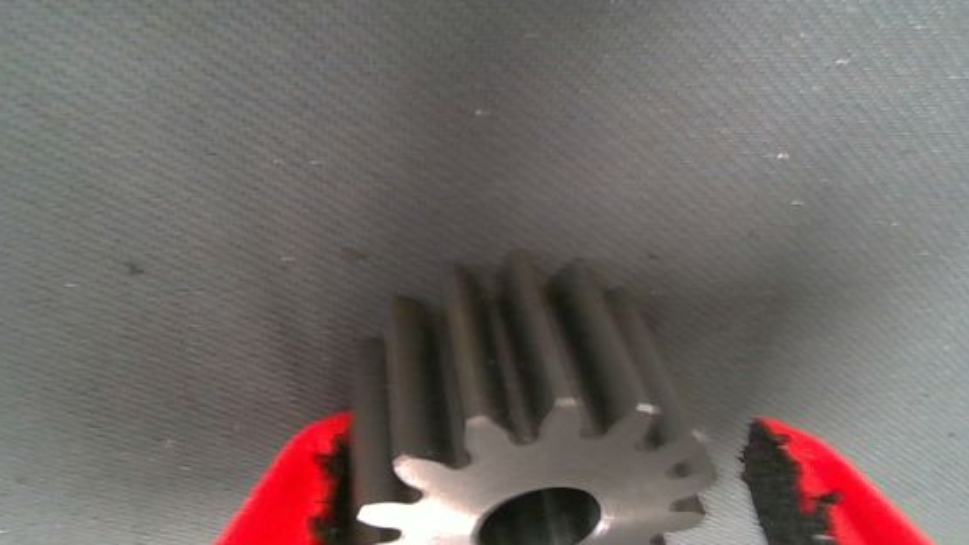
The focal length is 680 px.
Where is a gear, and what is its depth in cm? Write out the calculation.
Pixel: (526, 451)
Edges: (356, 513), (662, 368)
Apparent size = sqrt((662 - 356)^2 + (513 - 368)^2) = 339 px
Physical size: about 3.9 cm
Distance from the camera = focal length * physical size / apparent size = 680 * 3.9 / 339 = 7.8 cm
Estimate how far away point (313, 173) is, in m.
0.07
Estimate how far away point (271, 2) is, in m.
0.06
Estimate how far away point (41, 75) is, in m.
0.06
